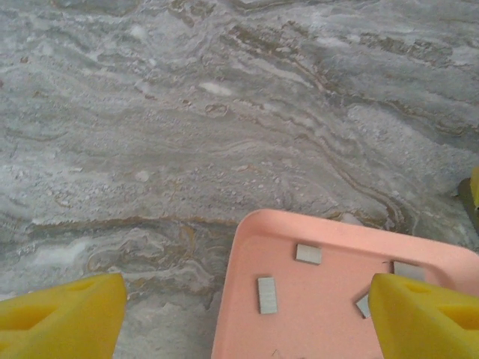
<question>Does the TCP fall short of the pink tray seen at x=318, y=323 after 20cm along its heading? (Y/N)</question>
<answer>N</answer>
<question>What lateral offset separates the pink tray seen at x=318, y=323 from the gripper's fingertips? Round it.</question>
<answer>From here, 5cm right.</answer>
